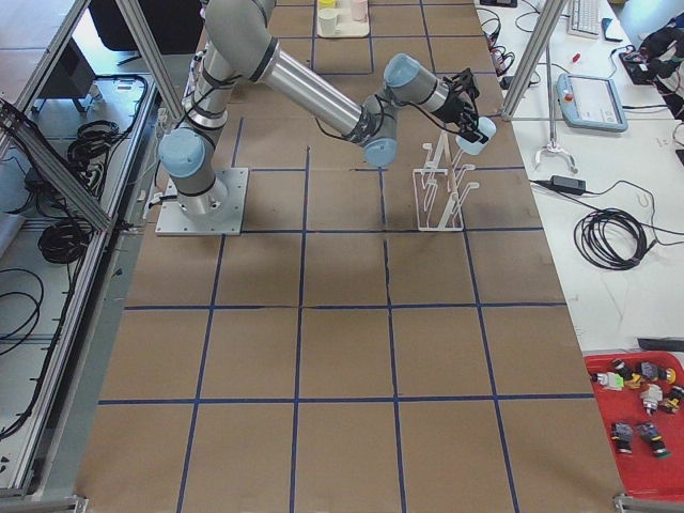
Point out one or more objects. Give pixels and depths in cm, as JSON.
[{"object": "red parts bin", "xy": [639, 394], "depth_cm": 99.9}, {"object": "black power adapter brick", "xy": [566, 184], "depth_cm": 132.6}, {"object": "white keyboard", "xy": [583, 21], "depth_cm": 176.7}, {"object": "coiled black cable", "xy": [606, 238], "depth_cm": 121.2}, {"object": "aluminium frame post", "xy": [527, 64], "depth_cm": 121.9}]
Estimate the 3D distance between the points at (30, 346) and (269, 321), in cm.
132.5
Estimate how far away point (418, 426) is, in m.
0.912
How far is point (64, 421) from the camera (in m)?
1.693
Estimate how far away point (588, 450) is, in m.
0.884
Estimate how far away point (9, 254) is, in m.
1.882
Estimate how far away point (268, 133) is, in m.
1.379
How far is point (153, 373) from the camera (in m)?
0.977
